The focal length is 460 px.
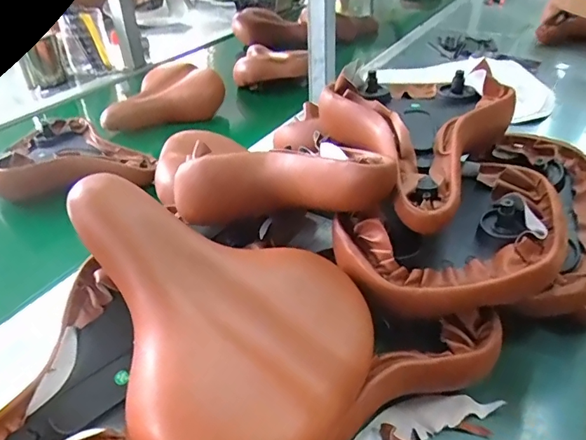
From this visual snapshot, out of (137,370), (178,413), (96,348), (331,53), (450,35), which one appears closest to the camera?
(178,413)

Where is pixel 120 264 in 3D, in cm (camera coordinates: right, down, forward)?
(-12.3, 3.1, 33.1)

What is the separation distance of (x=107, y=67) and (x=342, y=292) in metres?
1.094

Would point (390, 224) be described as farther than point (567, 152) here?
No

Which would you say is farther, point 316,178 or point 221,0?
point 221,0

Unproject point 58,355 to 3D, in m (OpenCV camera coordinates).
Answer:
(-0.172, 0.100, 0.342)

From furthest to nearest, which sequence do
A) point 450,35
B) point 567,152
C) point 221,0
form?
point 221,0 → point 450,35 → point 567,152

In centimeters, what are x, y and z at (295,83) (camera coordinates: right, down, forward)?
(0.6, -29.9, 101.9)

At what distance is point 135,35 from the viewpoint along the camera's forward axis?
3.865ft

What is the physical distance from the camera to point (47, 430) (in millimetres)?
339

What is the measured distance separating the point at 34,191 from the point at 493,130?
0.623 m

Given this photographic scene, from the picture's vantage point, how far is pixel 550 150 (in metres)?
0.477

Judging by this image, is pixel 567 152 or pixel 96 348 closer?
pixel 96 348

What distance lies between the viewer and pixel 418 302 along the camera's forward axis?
364 mm

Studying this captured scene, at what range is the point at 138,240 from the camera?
331 mm

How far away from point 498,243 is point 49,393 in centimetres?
36.2

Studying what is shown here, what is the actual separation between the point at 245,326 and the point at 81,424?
0.155 m

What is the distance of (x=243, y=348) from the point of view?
0.300 m

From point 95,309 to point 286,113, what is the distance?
79.6cm

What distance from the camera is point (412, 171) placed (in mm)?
395

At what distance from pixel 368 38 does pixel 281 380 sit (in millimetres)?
1299

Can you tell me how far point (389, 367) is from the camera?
36.5cm

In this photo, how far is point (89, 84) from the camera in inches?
47.72
